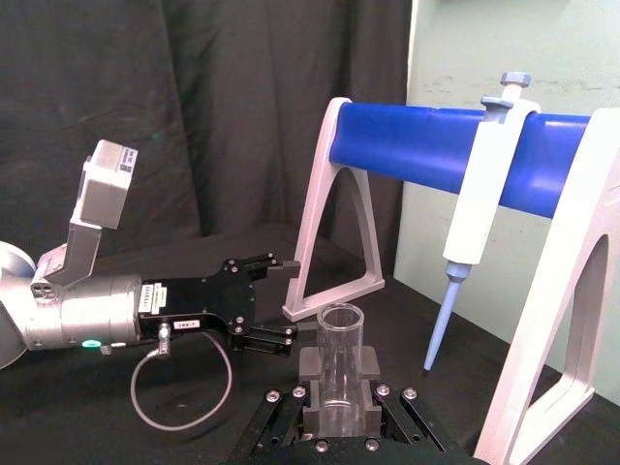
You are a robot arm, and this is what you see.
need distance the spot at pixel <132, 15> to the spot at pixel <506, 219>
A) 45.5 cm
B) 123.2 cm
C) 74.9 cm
C
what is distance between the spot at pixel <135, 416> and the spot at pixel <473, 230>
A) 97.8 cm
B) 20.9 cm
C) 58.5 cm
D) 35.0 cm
D
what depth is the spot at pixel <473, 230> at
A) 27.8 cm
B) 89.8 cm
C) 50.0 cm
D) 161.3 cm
A
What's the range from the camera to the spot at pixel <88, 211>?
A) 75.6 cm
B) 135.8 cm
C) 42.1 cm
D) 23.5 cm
D
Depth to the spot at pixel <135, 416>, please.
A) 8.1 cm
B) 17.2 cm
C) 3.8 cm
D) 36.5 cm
D
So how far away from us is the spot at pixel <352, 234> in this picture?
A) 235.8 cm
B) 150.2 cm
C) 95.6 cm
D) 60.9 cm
C
